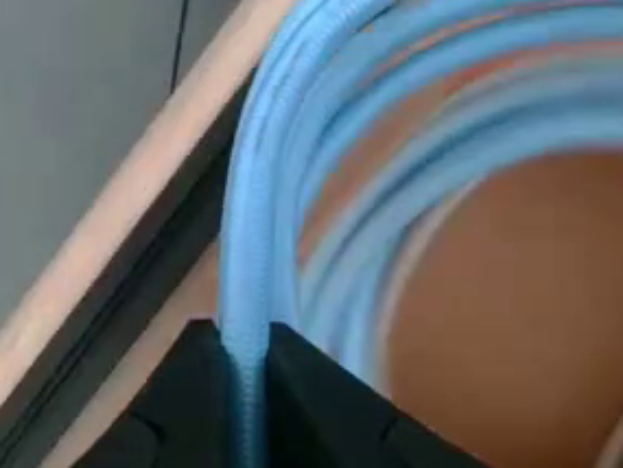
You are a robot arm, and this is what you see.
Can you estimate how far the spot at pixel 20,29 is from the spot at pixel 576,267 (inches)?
37.8
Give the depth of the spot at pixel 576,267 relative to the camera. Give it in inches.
8.3
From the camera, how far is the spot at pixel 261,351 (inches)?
3.7
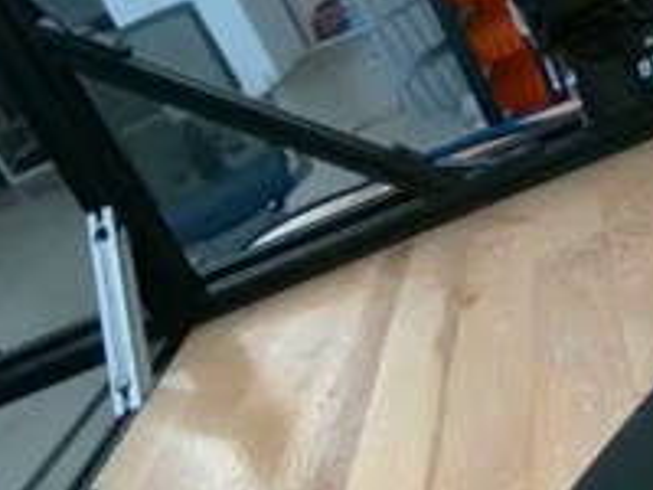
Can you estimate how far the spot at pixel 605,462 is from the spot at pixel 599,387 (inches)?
15.8
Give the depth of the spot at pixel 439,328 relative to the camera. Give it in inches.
24.0
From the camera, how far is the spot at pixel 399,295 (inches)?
27.3
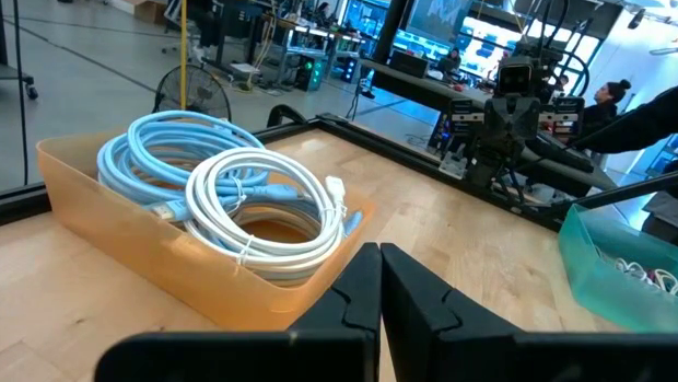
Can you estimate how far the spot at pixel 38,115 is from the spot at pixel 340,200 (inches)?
104.0
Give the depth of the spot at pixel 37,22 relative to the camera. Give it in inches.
148.9
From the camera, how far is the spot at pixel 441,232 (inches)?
20.5
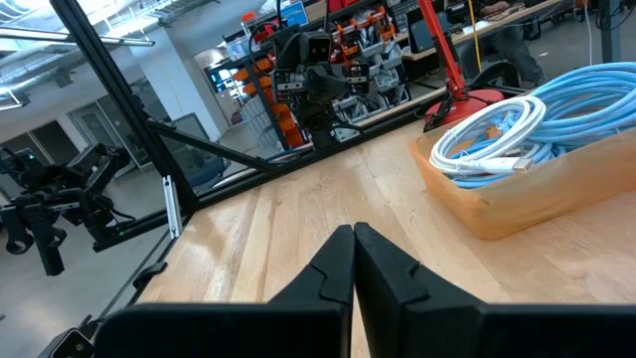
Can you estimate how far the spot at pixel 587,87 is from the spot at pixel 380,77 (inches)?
86.0
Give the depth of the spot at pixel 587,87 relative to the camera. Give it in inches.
13.8
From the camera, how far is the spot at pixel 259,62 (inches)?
113.2
